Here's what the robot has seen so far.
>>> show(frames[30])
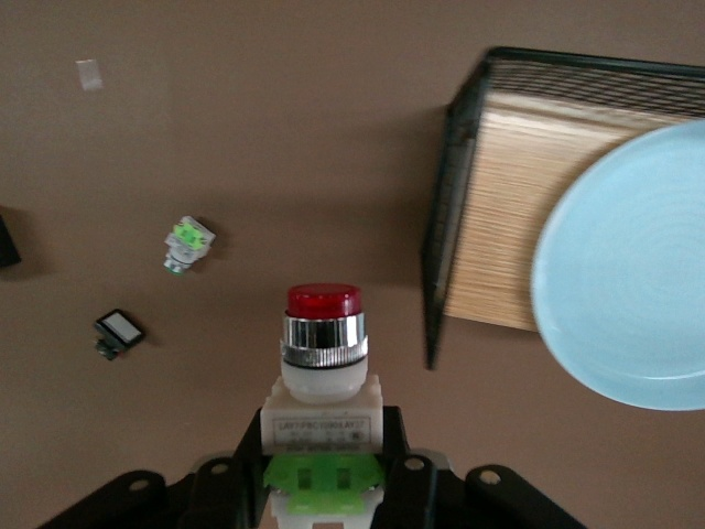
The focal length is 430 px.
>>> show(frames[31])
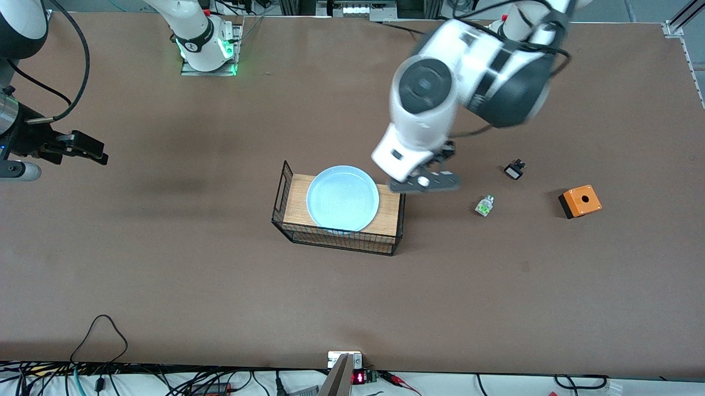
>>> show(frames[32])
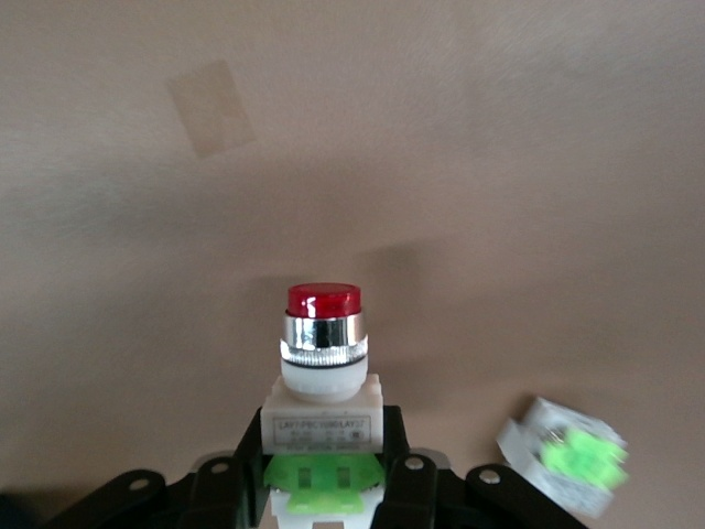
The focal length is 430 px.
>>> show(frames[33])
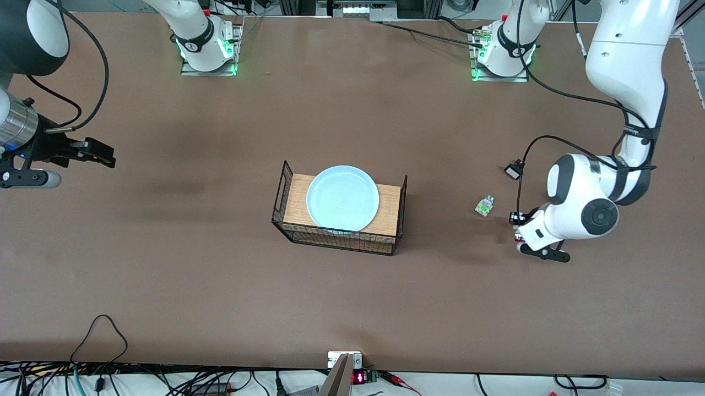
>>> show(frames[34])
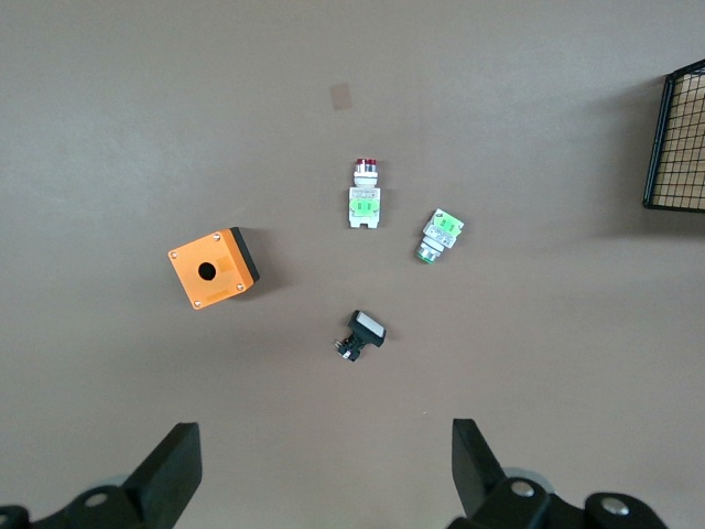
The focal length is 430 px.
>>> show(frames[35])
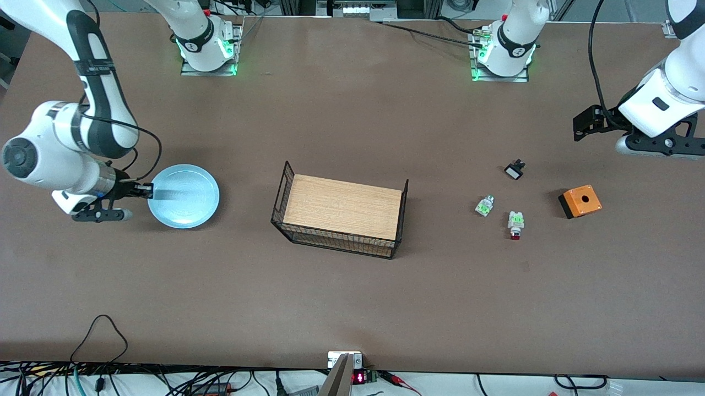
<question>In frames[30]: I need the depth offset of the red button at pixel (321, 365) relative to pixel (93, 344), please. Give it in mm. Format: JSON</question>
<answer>{"answer_mm": -420}</answer>
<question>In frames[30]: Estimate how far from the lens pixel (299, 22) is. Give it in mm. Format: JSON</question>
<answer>{"answer_mm": 411}</answer>
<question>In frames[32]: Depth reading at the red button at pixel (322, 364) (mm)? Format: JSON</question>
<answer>{"answer_mm": 136}</answer>
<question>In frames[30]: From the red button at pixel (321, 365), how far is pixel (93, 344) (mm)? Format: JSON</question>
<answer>{"answer_mm": 540}</answer>
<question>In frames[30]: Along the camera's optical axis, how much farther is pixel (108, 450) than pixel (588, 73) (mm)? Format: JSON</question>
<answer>{"answer_mm": 345}</answer>
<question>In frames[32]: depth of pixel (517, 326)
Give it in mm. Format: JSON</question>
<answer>{"answer_mm": 183}</answer>
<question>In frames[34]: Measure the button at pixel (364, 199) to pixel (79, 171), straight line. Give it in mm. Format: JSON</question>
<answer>{"answer_mm": 368}</answer>
